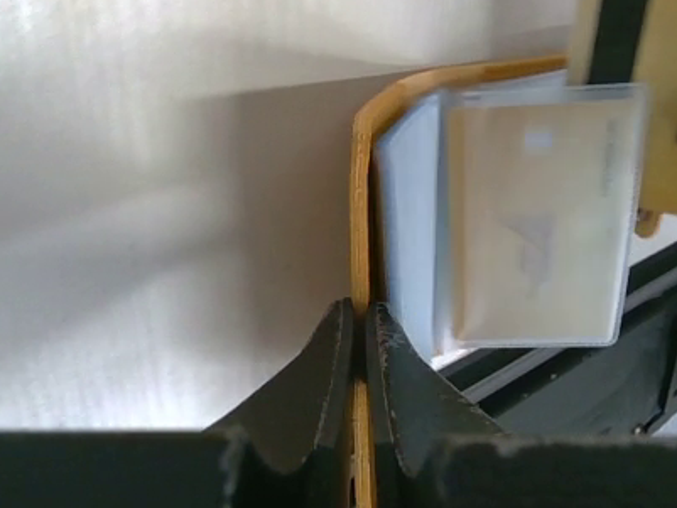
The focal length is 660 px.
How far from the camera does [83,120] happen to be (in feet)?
0.450

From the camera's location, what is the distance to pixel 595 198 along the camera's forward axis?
181 millimetres

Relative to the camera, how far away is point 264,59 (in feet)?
0.520

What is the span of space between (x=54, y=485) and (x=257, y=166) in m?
0.140

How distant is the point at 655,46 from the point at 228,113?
11.5 cm

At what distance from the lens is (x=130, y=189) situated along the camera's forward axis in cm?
14.9

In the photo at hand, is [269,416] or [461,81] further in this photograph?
[461,81]

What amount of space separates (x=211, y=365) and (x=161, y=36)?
0.282ft

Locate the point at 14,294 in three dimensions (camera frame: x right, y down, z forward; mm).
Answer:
(-68, 8, 141)

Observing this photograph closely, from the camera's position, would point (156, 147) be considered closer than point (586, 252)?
Yes

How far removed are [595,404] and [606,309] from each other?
0.162 m

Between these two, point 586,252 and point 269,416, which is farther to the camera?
point 586,252

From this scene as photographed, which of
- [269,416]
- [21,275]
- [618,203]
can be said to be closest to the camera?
[269,416]

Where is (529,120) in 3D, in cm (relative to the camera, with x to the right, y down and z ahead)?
(5.1, -3.6, 17.3)

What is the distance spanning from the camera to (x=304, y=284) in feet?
0.630

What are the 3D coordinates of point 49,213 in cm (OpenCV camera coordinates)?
(-6.0, -0.8, 14.0)

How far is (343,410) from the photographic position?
0.087 metres

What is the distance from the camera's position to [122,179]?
5.78 inches

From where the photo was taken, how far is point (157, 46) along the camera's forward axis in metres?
0.141

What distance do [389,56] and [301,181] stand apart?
4.3cm

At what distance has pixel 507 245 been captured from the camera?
0.186m

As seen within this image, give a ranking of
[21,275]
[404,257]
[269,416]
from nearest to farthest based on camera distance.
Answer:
[269,416], [21,275], [404,257]

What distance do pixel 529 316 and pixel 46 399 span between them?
0.429ft
